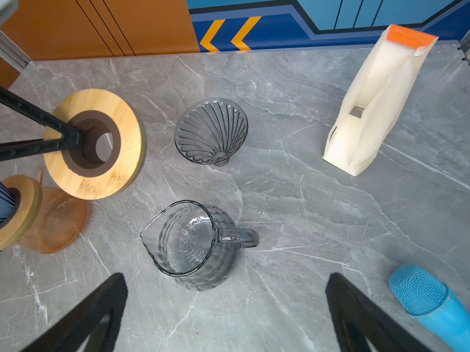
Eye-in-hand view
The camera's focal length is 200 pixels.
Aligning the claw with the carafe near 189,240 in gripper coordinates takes 59 mm left and 142 mm down.
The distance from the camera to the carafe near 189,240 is 307 mm.
